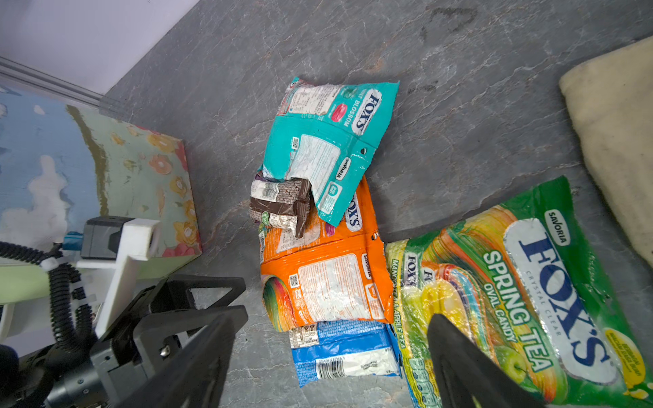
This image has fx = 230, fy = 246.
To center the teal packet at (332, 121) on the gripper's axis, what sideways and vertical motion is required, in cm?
right by 0 and up by 5
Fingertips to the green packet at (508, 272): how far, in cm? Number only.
14
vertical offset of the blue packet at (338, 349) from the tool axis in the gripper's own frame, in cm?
down by 14
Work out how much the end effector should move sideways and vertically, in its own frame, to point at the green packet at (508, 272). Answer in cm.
right by 12 and down by 3
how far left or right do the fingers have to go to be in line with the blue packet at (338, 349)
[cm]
right by 1
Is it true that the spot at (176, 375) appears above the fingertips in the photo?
no
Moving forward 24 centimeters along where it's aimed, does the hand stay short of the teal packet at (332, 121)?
no
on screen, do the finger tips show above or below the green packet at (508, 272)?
below
